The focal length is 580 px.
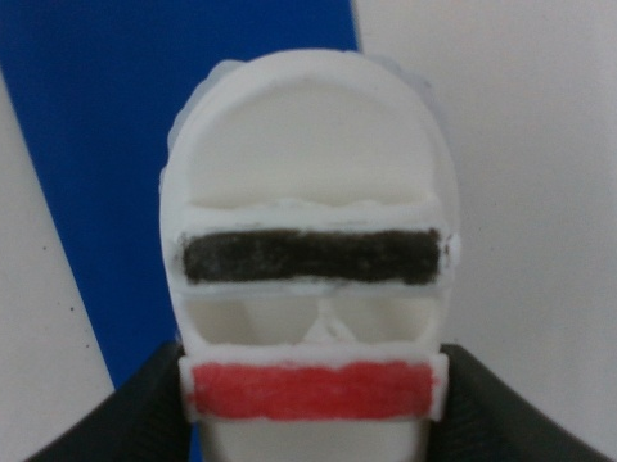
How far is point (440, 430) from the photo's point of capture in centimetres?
10.9

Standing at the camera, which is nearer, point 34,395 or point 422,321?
point 422,321

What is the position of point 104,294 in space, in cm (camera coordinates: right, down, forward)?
(-6.4, 2.0, 18.0)

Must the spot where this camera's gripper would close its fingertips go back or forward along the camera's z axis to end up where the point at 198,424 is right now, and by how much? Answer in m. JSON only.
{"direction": "back", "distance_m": 0.021}

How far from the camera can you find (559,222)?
189 mm

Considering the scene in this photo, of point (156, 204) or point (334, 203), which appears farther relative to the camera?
point (156, 204)

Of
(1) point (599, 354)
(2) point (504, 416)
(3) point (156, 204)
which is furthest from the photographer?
(1) point (599, 354)

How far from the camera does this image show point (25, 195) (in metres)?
0.171

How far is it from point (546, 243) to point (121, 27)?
14.5 cm

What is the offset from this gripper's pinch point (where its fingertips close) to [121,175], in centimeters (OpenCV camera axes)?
(-5.6, -4.8, 5.3)

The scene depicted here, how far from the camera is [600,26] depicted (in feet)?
0.570

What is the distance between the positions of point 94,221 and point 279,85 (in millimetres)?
101

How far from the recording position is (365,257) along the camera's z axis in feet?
0.294

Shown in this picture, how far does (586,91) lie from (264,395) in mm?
142

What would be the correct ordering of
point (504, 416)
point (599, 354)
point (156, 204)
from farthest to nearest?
point (599, 354)
point (156, 204)
point (504, 416)

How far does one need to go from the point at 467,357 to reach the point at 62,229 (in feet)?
0.409

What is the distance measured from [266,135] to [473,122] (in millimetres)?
99

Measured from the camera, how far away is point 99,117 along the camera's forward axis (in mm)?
167

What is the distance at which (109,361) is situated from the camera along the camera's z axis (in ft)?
0.610

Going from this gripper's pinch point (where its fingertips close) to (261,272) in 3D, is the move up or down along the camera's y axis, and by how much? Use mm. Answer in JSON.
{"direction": "up", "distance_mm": 25}

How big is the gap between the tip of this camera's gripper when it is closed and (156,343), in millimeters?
84

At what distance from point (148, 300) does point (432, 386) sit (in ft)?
0.366

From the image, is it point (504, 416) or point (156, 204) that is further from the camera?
point (156, 204)

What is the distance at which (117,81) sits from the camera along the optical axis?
0.541 feet

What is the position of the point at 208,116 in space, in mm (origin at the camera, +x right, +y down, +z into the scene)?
(-17, -20, 98)

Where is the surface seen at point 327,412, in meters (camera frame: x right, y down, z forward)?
(0.003, 0.028, 0.089)

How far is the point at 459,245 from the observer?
18.8 centimetres
